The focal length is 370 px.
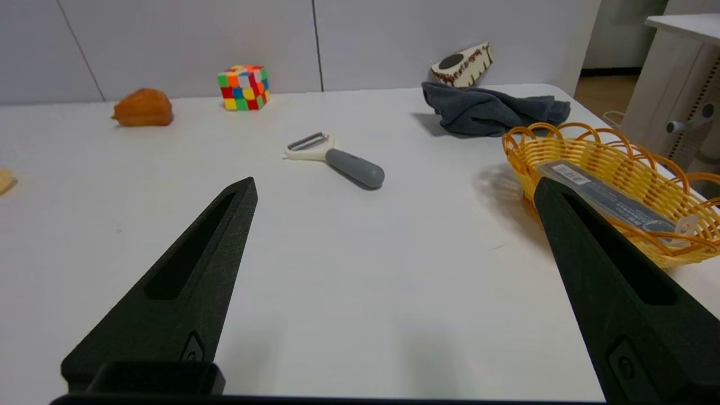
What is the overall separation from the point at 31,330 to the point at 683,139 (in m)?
1.282

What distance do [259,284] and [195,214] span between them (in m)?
0.127

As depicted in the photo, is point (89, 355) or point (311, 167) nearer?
point (89, 355)

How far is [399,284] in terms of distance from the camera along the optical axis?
0.270 metres

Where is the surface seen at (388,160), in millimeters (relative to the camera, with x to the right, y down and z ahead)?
(30, -52, 426)

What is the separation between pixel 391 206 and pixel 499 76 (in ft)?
1.309

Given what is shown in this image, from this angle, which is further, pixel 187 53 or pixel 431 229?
pixel 187 53

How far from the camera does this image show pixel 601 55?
2296 millimetres

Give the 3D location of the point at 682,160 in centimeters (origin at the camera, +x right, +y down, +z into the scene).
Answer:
(82.6, -11.6, 93.6)

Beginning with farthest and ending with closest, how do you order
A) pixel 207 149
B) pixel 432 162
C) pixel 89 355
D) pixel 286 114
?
pixel 286 114 > pixel 207 149 > pixel 432 162 > pixel 89 355

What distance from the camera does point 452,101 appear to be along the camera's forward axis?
0.446 metres

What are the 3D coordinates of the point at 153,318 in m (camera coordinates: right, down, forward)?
(-0.040, 0.021, 0.069)

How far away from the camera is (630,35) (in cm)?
221.5

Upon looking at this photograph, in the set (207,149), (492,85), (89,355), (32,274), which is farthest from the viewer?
(492,85)

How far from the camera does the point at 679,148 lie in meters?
0.939

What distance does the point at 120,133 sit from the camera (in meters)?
0.535

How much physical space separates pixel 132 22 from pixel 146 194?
0.366m

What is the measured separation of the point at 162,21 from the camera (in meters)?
0.580

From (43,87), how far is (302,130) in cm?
52.3

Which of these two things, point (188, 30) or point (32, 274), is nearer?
point (32, 274)

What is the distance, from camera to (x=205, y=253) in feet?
0.278

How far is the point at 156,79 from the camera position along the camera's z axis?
0.636 m

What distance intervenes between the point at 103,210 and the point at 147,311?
1.228 ft
